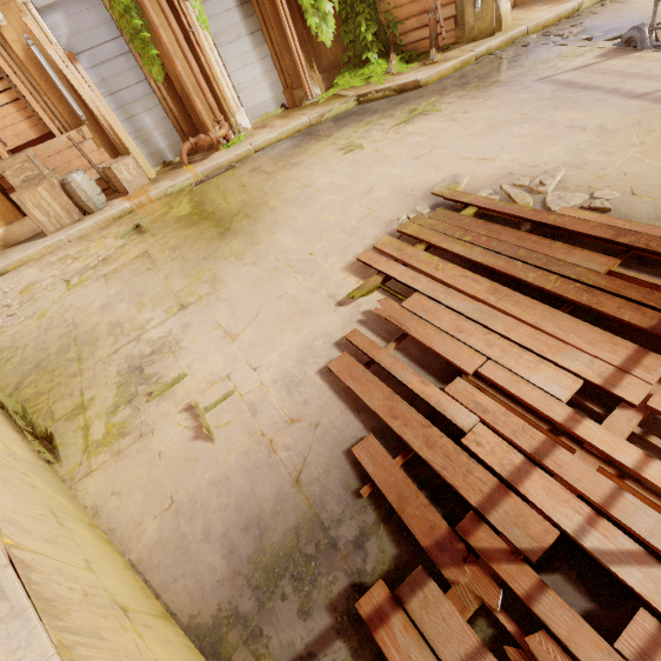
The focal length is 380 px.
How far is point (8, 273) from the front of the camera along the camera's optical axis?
8120 mm

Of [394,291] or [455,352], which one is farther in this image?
[394,291]

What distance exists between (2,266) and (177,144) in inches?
187

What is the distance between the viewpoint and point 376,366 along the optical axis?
312cm

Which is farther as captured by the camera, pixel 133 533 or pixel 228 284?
pixel 228 284

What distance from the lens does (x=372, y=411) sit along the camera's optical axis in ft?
9.29

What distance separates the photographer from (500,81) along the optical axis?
6938mm

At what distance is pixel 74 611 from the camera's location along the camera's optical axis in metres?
1.63

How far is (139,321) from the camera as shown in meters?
4.93

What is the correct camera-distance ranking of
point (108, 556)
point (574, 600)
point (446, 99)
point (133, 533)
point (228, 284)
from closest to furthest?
point (574, 600)
point (108, 556)
point (133, 533)
point (228, 284)
point (446, 99)

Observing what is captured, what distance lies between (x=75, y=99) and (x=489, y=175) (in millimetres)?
8922

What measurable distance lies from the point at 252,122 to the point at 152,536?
33.3ft

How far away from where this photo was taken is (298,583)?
2.20m

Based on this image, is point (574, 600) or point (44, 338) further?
point (44, 338)

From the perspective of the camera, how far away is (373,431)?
8.89 feet

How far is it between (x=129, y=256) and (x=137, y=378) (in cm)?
339

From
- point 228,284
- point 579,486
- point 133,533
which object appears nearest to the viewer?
point 579,486

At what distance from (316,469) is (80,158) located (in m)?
9.75

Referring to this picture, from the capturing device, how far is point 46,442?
151 inches

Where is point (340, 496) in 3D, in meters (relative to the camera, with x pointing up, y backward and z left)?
(-1.08, -2.46, -0.07)

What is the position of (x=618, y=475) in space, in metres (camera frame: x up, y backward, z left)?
(-0.77, -1.94, -1.53)

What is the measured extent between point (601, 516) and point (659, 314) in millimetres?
1498

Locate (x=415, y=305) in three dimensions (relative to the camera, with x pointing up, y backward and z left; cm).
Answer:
(22, -330, -76)
